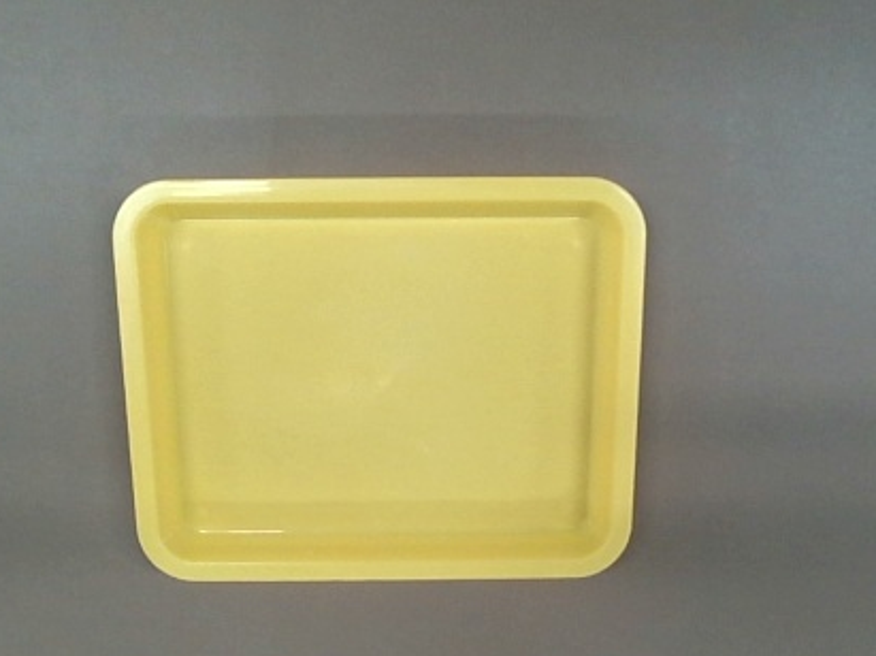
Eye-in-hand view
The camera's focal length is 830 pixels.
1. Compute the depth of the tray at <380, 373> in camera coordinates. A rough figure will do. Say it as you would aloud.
fifty-six centimetres
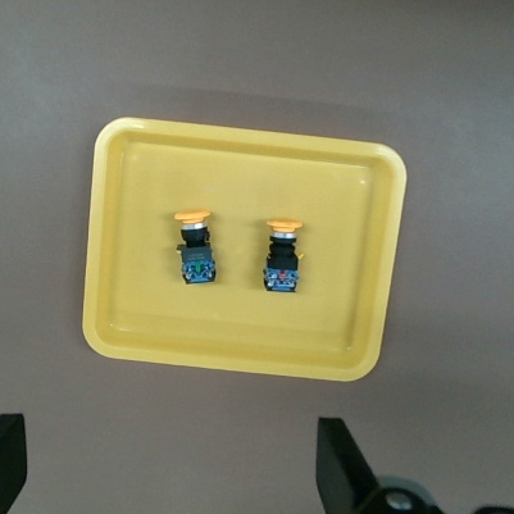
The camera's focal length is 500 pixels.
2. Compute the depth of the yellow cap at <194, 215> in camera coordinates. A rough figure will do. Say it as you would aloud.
fifty-four centimetres
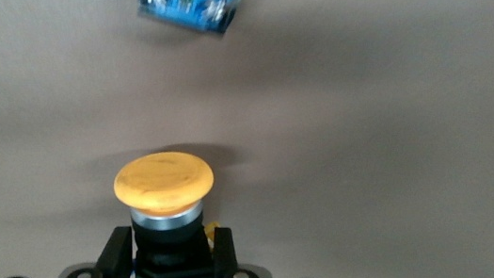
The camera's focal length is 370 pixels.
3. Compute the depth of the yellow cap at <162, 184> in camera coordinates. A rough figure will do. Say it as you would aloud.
fourteen centimetres
